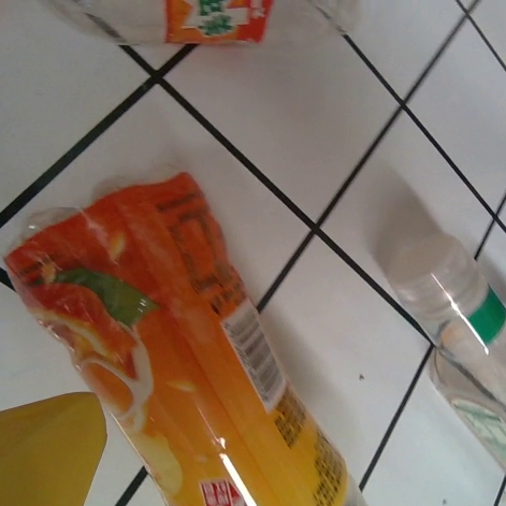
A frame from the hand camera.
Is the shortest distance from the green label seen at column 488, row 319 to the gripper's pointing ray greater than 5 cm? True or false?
True.
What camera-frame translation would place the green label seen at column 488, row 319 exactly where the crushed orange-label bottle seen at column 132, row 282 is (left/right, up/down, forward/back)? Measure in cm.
Left by 13.2 cm, up by 2.2 cm, back by 8.5 cm.
